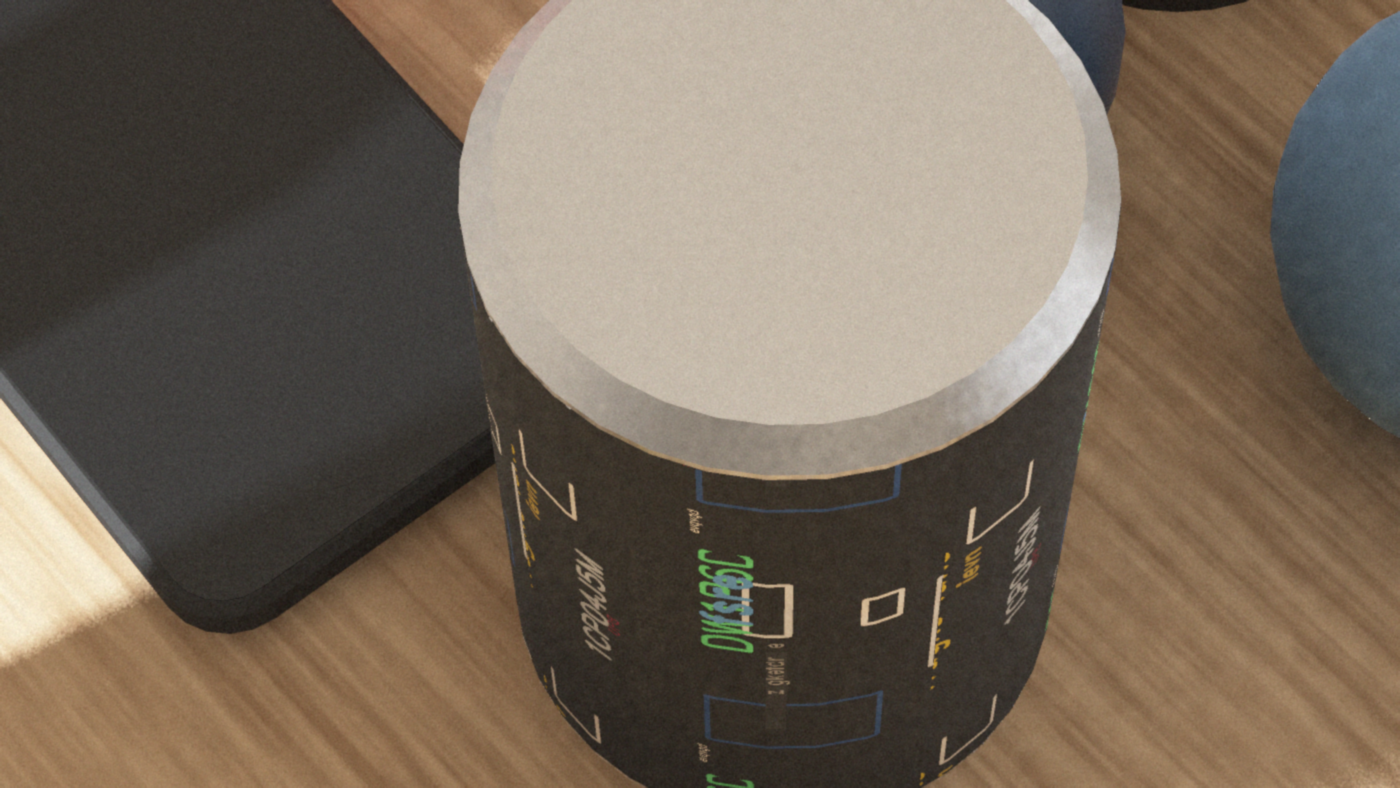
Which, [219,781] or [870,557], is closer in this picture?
[870,557]

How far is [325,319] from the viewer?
48.0cm

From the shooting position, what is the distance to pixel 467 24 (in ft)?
1.686

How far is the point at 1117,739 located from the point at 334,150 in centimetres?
14.3

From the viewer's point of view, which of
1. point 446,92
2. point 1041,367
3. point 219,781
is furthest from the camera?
point 446,92

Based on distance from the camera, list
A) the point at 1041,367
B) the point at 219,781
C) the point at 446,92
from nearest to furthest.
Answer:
the point at 1041,367 → the point at 219,781 → the point at 446,92

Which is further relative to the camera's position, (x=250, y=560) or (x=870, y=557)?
(x=250, y=560)

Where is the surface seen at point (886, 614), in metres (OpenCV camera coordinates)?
(0.022, 0.026, 0.392)

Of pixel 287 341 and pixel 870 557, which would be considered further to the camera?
pixel 287 341

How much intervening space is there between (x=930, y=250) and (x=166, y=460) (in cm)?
14.6

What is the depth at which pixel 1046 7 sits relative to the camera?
453mm

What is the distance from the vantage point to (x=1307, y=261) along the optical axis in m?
0.444

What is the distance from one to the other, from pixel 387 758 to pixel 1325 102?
154 mm

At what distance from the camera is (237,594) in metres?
0.459

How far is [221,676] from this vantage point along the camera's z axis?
46.3cm

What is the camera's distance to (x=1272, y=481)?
0.474 metres

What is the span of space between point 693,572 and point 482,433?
0.095 meters

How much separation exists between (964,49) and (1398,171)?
8.0 centimetres

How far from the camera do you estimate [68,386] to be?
47.5 centimetres

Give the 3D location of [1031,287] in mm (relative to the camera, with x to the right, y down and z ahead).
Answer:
(36, -12, 363)

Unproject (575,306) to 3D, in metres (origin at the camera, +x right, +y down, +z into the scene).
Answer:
(-0.013, -0.009, 0.363)

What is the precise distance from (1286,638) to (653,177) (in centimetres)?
13.9

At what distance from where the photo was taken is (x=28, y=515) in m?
0.475
